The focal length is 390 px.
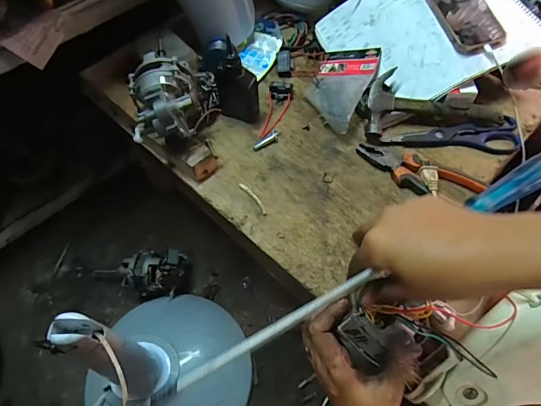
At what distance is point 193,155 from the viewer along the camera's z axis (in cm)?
55.1

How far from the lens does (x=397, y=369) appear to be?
0.347 metres

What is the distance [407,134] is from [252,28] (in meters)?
0.319

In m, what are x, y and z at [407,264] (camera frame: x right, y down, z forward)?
(0.097, 0.044, 0.277)

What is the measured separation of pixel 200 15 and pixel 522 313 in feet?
2.026

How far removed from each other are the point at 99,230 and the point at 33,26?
456mm

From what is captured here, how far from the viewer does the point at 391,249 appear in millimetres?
281

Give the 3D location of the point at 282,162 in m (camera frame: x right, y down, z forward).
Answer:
(0.017, -0.061, 0.583)

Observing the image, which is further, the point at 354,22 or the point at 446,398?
the point at 354,22

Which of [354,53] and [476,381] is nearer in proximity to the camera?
[476,381]

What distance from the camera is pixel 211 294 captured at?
837 mm

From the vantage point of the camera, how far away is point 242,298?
833mm

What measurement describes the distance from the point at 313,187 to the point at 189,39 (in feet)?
1.176

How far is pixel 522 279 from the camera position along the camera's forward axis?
236 mm

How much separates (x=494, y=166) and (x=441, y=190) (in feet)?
0.293

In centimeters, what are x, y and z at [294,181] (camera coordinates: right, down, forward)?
(3.5, -3.0, 56.3)

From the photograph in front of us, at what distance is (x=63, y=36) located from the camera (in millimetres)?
632

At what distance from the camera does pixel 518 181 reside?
33.5 centimetres

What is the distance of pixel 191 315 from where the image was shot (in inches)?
30.38

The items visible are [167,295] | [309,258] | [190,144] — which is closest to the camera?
[309,258]

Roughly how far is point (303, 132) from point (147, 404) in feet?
1.664

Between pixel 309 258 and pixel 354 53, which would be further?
pixel 354 53

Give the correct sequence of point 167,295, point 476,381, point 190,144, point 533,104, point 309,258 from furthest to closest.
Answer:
point 167,295 → point 533,104 → point 190,144 → point 309,258 → point 476,381
